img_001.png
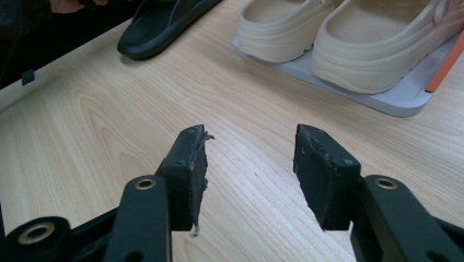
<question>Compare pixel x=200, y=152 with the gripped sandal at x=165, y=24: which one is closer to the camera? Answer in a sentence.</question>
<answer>I'd say pixel x=200, y=152.</answer>
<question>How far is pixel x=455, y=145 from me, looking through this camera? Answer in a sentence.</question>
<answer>It's roughly 192 millimeters from the lens.</answer>
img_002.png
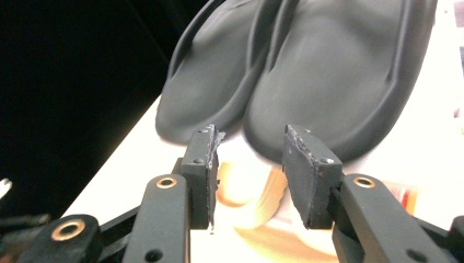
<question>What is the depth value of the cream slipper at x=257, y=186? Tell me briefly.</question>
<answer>Looks like 278 millimeters.</answer>
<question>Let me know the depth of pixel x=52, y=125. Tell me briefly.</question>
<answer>1016 millimeters, roughly.</answer>
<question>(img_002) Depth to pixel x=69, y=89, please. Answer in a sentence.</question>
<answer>It's roughly 1061 millimeters from the lens.</answer>
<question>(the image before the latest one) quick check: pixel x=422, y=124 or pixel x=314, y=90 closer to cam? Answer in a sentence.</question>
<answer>The nearer one is pixel x=422, y=124.</answer>
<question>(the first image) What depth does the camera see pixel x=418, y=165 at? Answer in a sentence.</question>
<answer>I'd say 188 millimeters.</answer>
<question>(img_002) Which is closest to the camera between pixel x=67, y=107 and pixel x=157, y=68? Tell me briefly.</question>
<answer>Going with pixel x=67, y=107.</answer>
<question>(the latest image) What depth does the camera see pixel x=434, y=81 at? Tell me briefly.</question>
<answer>Approximately 349 millimeters.</answer>
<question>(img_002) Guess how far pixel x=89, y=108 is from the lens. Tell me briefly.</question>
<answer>Looks like 1144 millimeters.</answer>
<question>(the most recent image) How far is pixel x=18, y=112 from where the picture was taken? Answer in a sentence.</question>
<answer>I'd say 919 millimeters.</answer>
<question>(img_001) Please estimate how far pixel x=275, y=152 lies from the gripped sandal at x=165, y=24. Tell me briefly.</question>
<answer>Approximately 291 millimeters.</answer>
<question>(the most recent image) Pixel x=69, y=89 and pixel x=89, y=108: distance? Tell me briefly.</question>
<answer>About 123 millimeters, straight-line.</answer>
